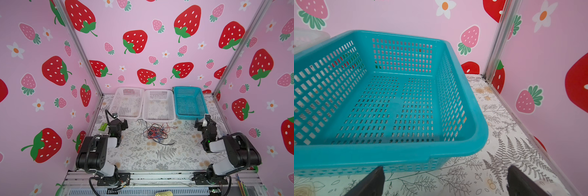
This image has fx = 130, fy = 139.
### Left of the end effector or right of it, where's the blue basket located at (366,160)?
left

